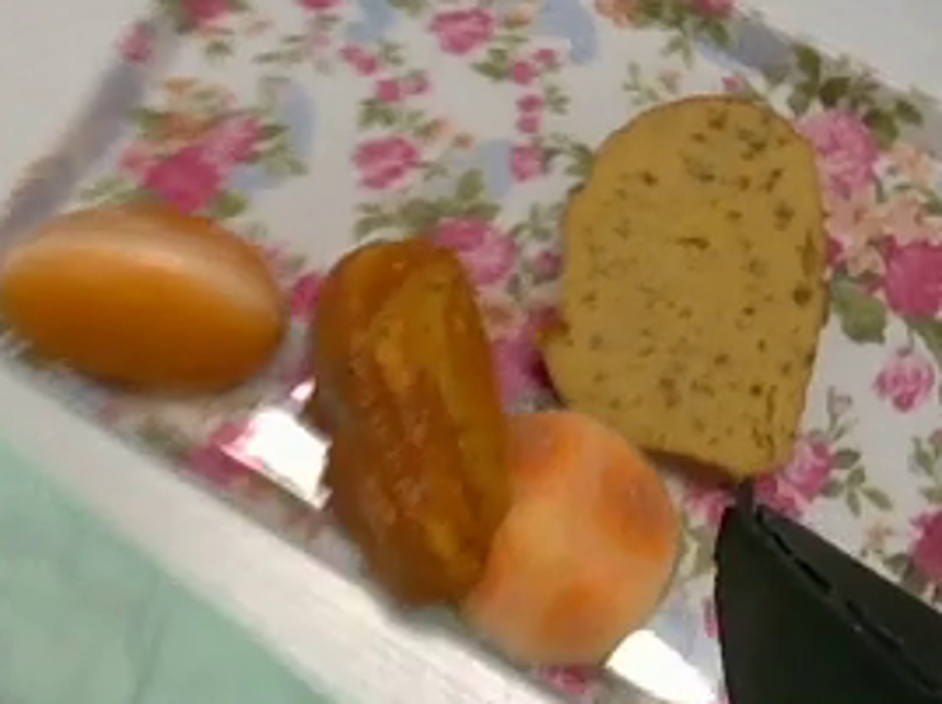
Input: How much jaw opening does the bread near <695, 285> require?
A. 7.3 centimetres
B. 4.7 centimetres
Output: A.
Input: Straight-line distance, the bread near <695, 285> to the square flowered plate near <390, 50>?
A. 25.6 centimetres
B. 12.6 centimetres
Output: B.
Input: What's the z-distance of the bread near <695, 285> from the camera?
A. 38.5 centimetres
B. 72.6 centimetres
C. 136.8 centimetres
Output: A.
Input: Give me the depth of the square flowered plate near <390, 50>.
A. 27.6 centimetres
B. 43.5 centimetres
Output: B.
